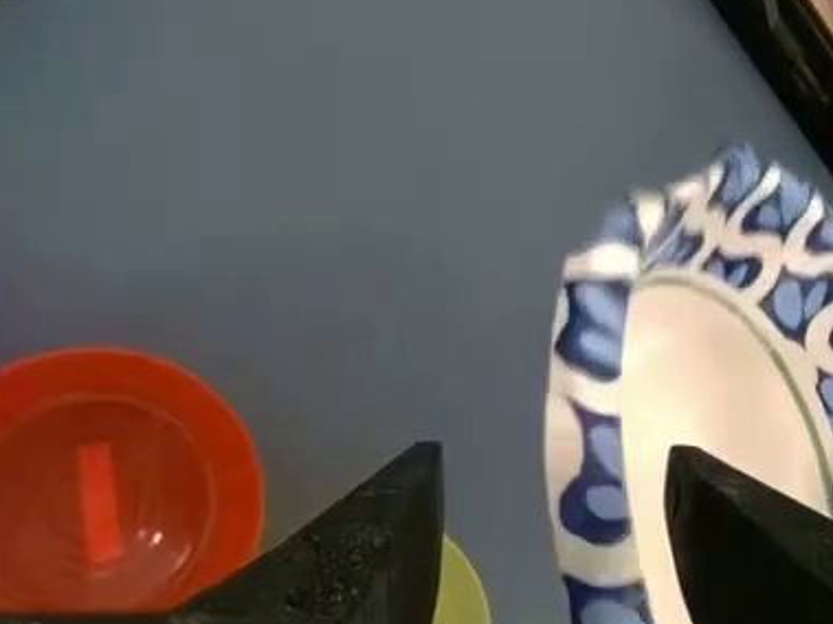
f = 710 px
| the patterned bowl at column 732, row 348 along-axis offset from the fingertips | 105 mm. |
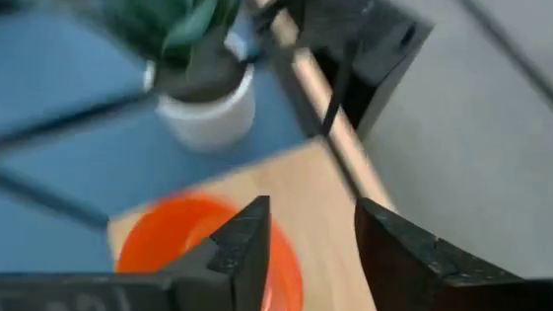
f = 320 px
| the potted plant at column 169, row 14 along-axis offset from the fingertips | 124 mm. |
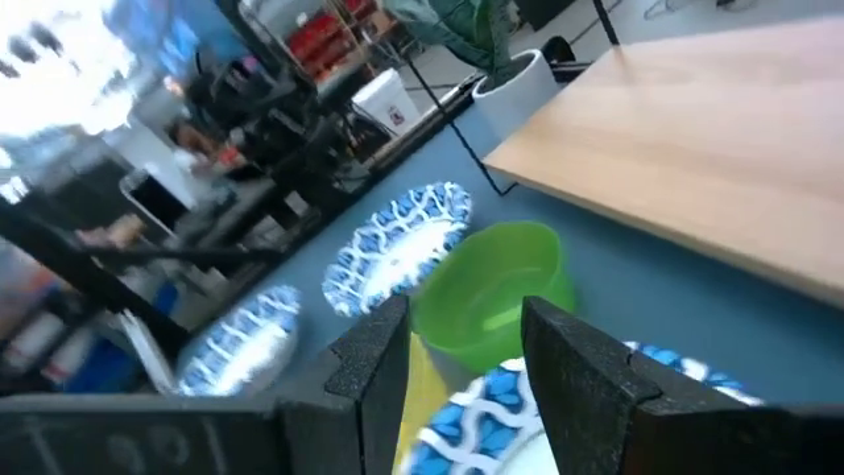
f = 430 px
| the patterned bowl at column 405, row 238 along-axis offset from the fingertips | 399 mm. |
